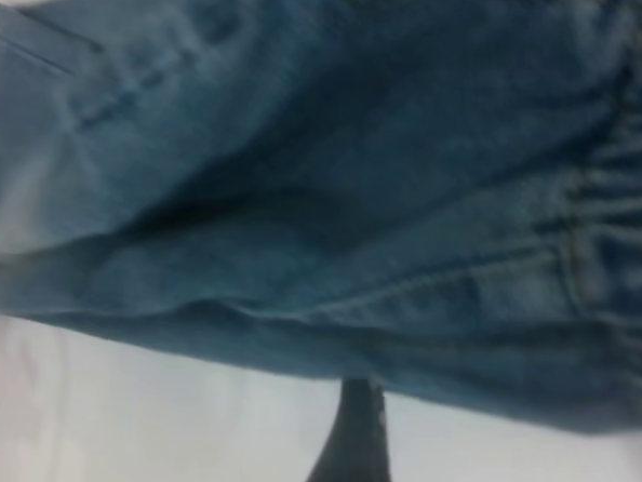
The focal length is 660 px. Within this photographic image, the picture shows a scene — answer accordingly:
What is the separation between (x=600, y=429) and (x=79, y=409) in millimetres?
254

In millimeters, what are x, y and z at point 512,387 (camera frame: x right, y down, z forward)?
(59, 45, 203)

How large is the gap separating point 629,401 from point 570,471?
0.093ft

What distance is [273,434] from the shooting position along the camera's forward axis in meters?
0.261

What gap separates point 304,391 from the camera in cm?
25.2

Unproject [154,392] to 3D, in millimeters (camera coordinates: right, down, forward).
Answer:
(-77, 70, 304)

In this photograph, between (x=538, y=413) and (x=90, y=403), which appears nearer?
(x=538, y=413)

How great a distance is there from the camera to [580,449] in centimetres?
19.4

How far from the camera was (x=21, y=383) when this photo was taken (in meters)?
0.371

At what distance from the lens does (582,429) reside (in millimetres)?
193

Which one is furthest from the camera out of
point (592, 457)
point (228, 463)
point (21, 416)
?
point (21, 416)

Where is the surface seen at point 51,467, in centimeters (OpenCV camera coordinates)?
(-14.5, 12.2, 35.4)

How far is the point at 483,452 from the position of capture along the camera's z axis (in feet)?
0.692

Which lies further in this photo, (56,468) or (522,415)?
(56,468)

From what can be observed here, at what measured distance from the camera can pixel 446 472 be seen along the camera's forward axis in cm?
21.8

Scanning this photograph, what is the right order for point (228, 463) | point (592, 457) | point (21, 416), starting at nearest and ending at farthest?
point (592, 457) → point (228, 463) → point (21, 416)

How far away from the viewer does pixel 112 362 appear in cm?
32.1

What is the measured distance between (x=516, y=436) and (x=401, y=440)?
41mm

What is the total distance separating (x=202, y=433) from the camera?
0.285 metres

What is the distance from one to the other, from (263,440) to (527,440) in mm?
108

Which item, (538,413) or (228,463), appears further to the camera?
(228,463)

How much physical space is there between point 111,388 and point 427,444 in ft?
0.561
